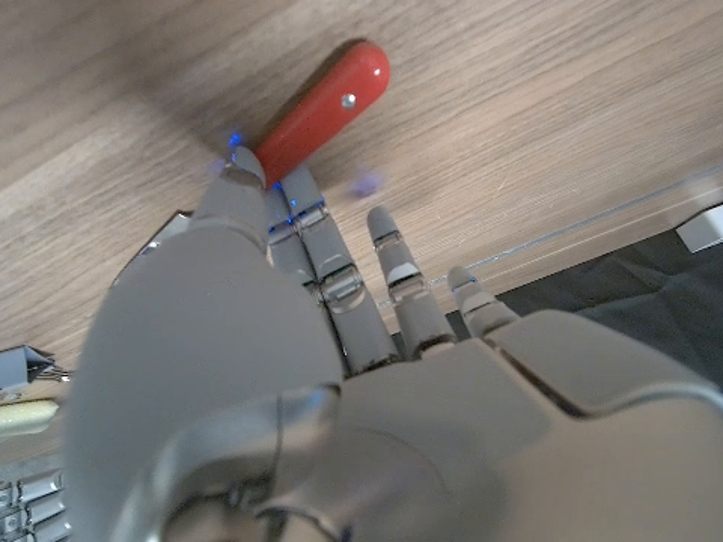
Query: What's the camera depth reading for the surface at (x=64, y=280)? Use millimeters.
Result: 173
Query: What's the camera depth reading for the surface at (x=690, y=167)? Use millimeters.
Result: 317
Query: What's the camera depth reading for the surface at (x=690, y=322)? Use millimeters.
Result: 571
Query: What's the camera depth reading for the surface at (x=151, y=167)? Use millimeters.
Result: 131
